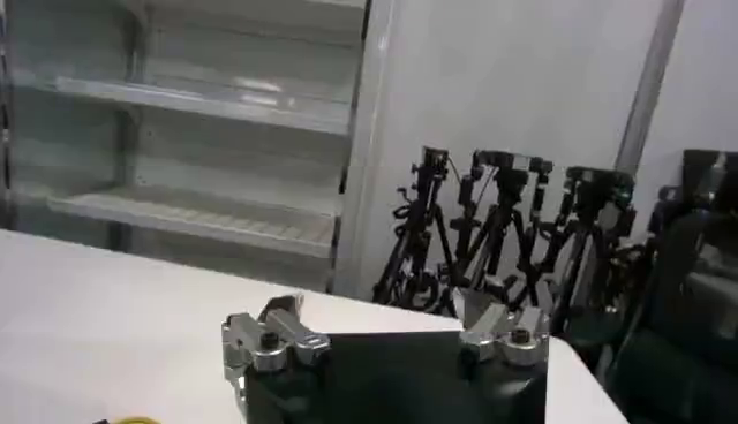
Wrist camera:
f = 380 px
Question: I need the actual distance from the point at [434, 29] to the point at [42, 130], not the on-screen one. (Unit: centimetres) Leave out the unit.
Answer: 138.4

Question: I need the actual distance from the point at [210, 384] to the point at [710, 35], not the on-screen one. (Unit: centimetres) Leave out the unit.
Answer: 201.9

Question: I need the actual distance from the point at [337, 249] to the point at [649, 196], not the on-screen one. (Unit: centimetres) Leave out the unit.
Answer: 138.6

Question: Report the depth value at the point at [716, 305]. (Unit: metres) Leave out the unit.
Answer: 0.875

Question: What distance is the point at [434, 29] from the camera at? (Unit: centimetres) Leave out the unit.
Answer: 150.8

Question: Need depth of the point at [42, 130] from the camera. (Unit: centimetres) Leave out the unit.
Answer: 114.3

